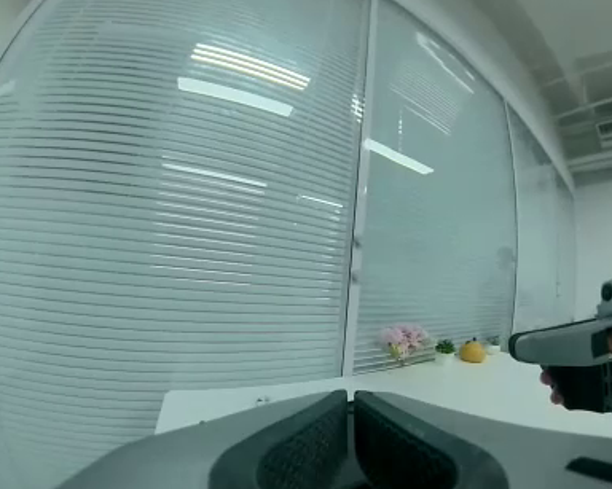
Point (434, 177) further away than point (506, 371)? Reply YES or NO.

YES

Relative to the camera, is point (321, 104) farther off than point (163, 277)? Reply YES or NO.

YES

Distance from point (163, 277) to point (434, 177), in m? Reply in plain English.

0.913m

